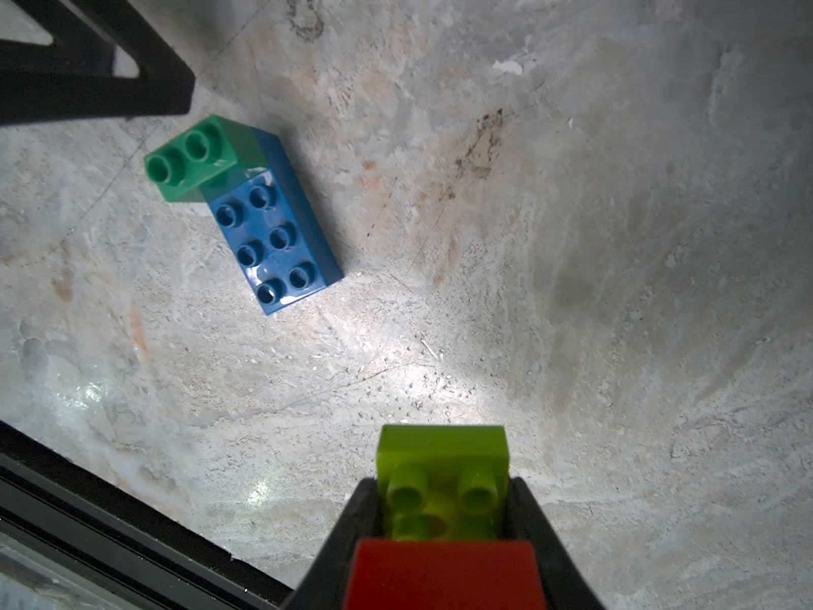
* **the blue brick at column 262, row 212 alignment move from the gripper axis:** left 6.9 centimetres / up 5.7 centimetres
* **fingertips to the lime green lego brick at column 208, row 159:** 12.0 centimetres
* **the blue brick at column 262, row 212 distance from viewpoint:** 13.6 centimetres
